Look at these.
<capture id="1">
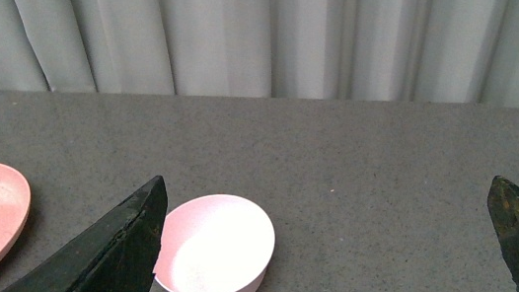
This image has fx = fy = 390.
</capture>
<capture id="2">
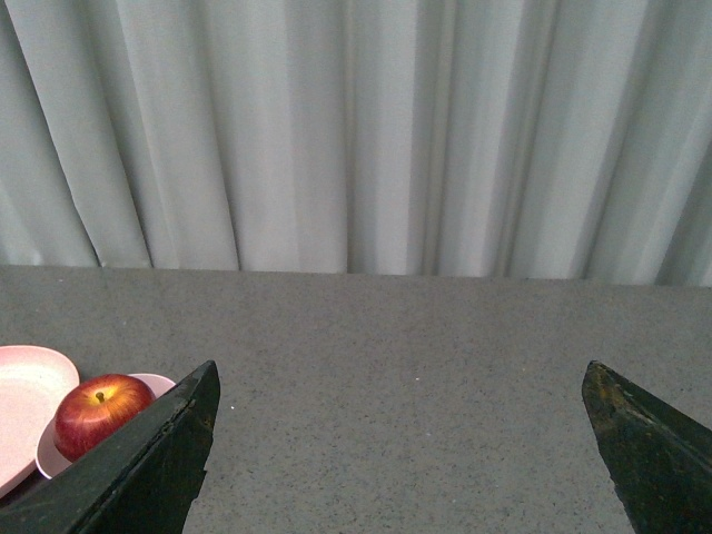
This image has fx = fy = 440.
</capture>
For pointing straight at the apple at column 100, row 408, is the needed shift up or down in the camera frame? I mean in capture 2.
Down

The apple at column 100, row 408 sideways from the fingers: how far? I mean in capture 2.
Left: 8.4 inches

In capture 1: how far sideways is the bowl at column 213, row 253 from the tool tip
Left: 3.5 inches

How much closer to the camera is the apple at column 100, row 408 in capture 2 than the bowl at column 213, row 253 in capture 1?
2.8 inches

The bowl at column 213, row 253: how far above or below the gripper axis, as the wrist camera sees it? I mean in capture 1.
Down: 11.3 inches

